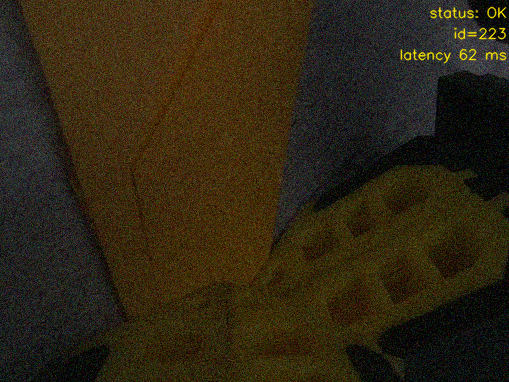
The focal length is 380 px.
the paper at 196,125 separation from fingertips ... 5 cm
